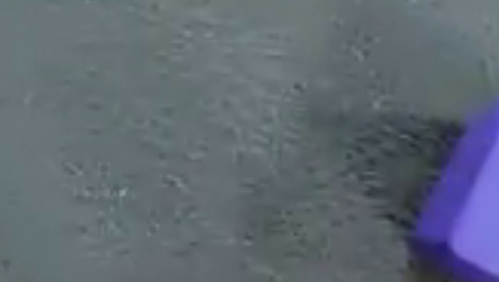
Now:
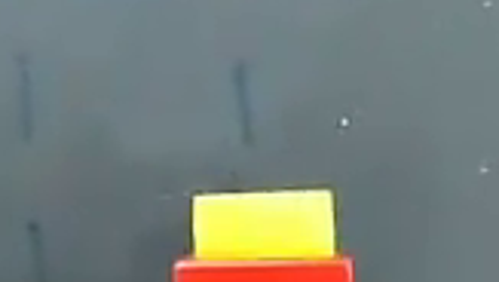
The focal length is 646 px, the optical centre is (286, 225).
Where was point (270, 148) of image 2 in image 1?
out of view
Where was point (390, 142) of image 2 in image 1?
out of view
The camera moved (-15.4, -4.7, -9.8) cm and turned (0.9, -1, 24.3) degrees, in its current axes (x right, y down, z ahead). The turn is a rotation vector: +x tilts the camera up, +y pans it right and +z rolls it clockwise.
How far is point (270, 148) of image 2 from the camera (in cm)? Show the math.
In image 1: out of view, so can't triangulate
Depth ≈ 23.1 cm
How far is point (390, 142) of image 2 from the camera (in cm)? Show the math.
In image 1: out of view, so can't triangulate
Depth ≈ 23.1 cm
